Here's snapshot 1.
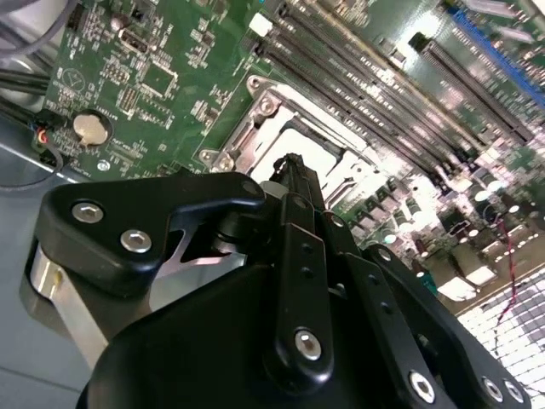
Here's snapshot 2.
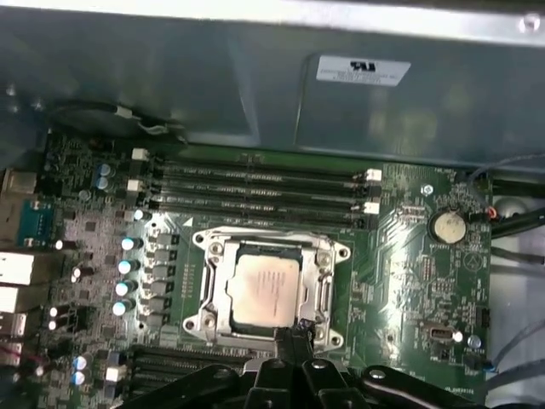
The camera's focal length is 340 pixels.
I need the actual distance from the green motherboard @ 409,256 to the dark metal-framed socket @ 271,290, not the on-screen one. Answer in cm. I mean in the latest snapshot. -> 9.4 centimeters
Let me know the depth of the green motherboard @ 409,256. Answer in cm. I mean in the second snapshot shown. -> 22.1 centimeters
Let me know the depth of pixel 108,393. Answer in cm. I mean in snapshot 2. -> 19.9 centimeters
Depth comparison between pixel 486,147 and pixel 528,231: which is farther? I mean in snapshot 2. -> pixel 528,231
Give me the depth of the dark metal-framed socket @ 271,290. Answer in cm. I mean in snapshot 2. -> 21.3 centimeters
